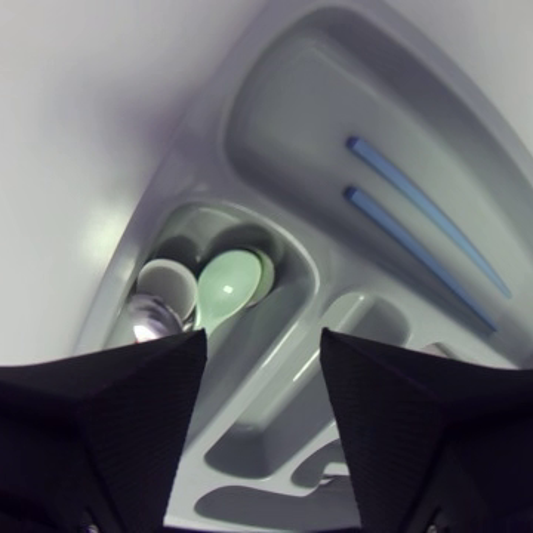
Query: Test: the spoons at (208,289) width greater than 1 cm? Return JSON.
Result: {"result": true}
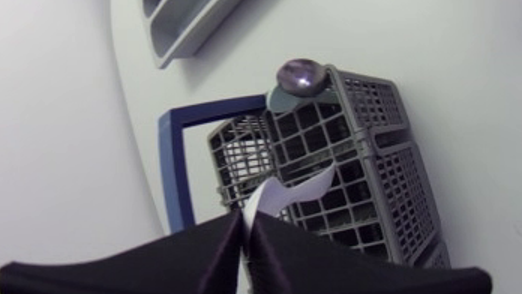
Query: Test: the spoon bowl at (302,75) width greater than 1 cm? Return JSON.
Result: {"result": true}
